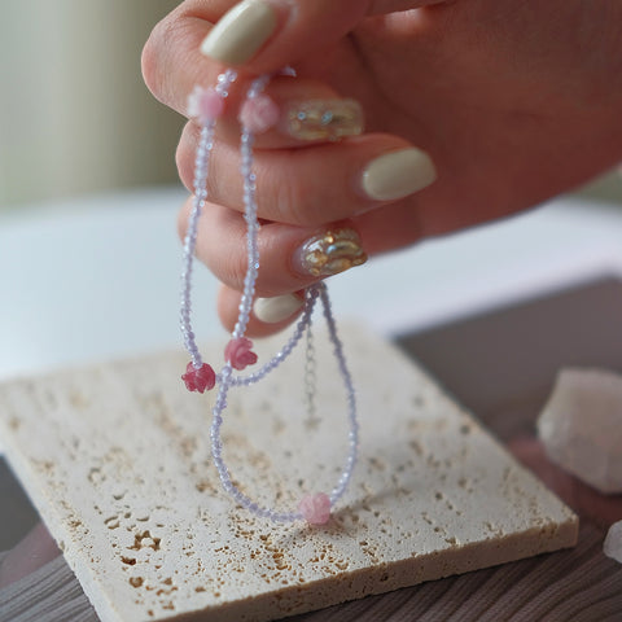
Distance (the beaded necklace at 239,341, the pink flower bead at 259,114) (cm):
5.1
